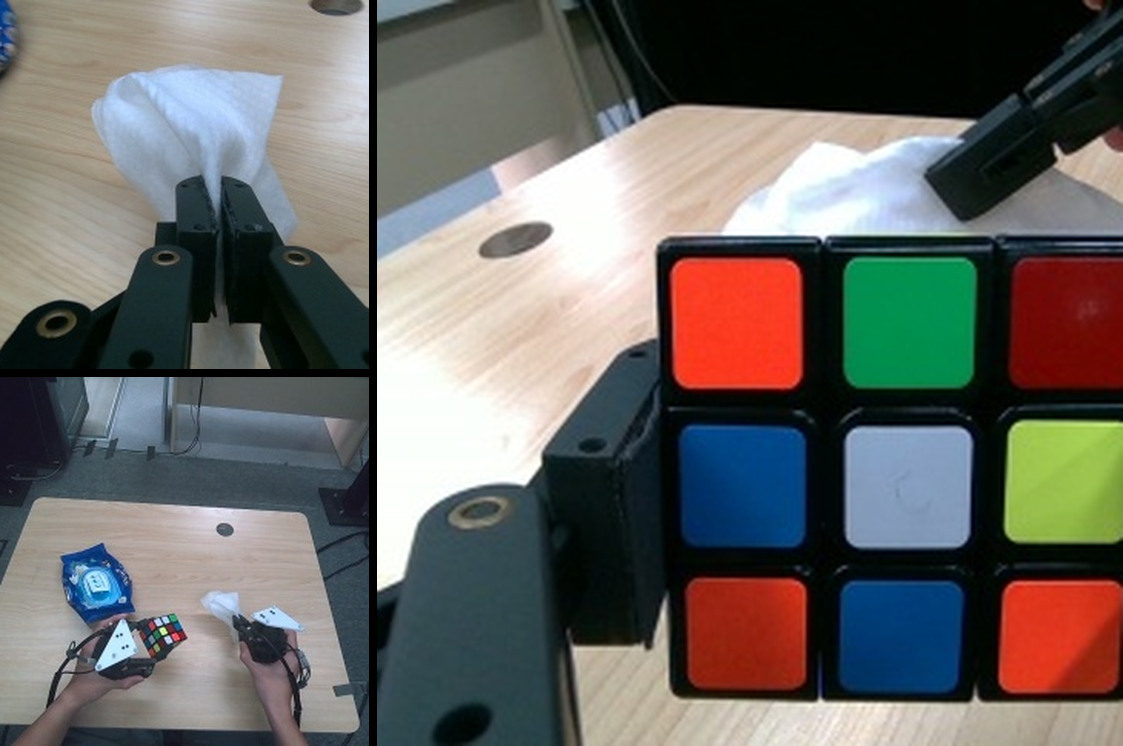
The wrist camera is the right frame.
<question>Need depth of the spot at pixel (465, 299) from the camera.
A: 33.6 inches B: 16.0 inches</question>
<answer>B</answer>
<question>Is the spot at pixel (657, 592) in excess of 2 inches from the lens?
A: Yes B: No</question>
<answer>A</answer>
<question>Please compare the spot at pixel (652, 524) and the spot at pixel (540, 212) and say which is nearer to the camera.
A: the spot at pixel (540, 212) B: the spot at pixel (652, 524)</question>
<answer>B</answer>
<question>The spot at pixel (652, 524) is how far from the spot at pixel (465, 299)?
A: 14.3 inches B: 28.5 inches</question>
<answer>A</answer>
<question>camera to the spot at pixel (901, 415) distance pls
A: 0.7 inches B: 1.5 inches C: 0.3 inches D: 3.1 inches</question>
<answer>D</answer>
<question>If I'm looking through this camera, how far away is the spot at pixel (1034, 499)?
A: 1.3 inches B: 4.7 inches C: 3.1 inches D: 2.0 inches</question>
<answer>C</answer>
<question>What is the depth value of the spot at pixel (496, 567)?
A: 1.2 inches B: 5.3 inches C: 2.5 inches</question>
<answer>C</answer>
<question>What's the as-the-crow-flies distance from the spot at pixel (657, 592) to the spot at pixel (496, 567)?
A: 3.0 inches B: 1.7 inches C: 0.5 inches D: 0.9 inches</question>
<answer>D</answer>
